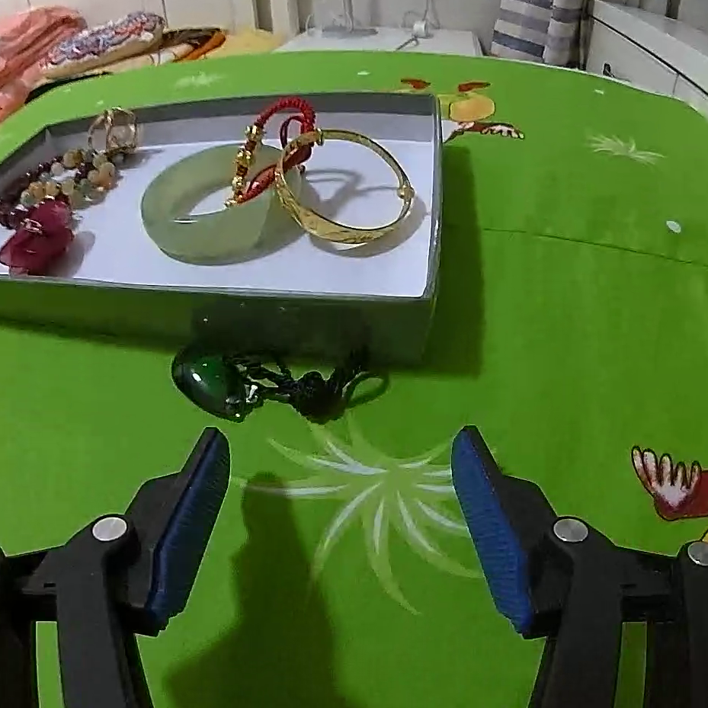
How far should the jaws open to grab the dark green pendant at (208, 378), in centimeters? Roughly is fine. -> 2 centimeters
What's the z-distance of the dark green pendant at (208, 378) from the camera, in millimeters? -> 154 millimeters
